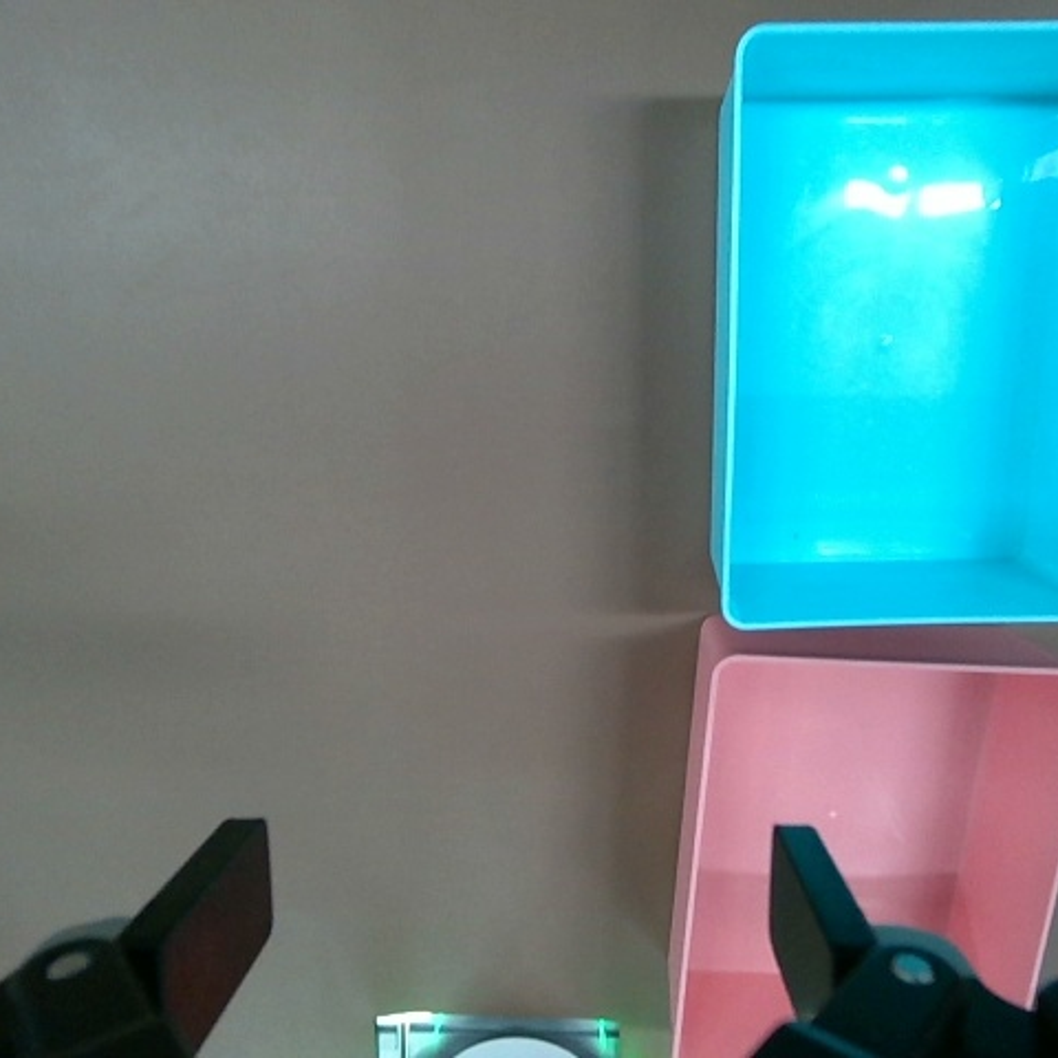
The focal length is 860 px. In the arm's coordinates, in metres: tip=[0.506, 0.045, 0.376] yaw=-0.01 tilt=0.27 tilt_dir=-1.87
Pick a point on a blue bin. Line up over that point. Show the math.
Blue bin: at (988, 472)
Where the gripper would land: (607, 418)
Gap right in the picture ≈ 0.228 m
Gap up in the picture ≈ -0.041 m
Picture right, in the arm's axes = (cos(yaw), sin(yaw)) = (cos(-0.01), sin(-0.01)) = (1.000, -0.010)
Picture up, in the arm's axes = (-sin(yaw), cos(yaw)) = (0.010, 1.000)
Move = gap right × picture right + gap up × picture up = 0.228 × (1.000, -0.010) + (-0.041) × (0.010, 1.000) = (0.228, -0.043) m
New position = tip + move = (0.506, 0.045) + (0.228, -0.043) = (0.734, 0.002) m
Length of the move = √(0.228² + (-0.043)²) = 0.232 m
Lined up before moving (within 0.02 m)? 0.232 ≥ 0.02, so no
